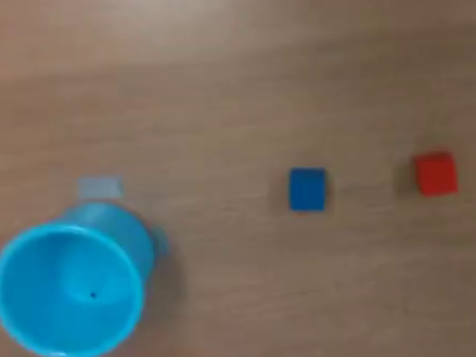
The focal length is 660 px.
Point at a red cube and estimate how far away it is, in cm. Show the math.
Position in the image: (436, 176)
Endpoints: (433, 154), (439, 194)
Size in the image = √((439 - 433)² + (194 - 154)²) = 40 px
Real size ≈ 3.1 cm
Depth = focal length · real size / size in the image = 660 · 3.1 / 40 = 51.1 cm
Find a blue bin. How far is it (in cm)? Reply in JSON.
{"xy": [67, 280], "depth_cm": 51.3}
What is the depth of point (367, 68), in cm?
48.2
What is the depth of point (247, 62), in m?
0.481
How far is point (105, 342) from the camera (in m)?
0.449
